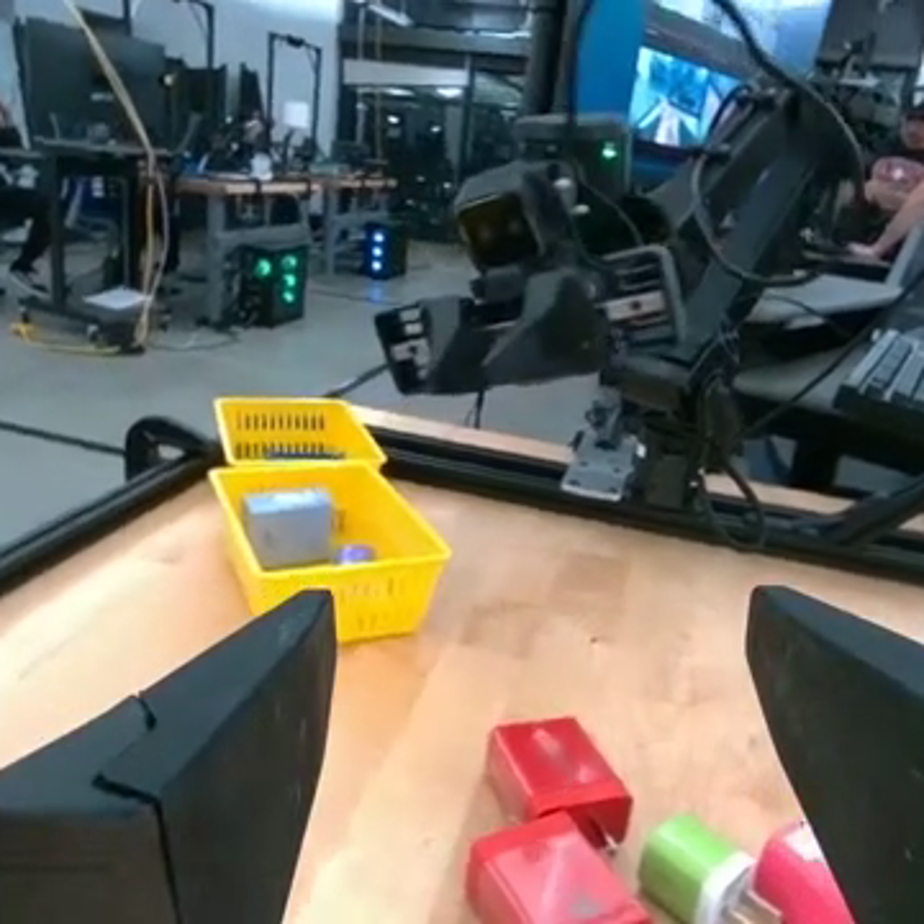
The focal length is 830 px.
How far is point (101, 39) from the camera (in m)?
4.206
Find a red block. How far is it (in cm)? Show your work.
Position in the image: (547, 768)
Edges: (491, 782), (619, 782)
Span in pixels = 619 - 491 = 128 px
Real span ≈ 5.7 cm
Distance from the camera = focal length * real span / span in pixels = 830 * 5.7 / 128 = 37.0 cm
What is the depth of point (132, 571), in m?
0.531
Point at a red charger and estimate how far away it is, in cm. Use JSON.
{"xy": [794, 884], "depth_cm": 31.3}
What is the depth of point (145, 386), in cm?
372.9
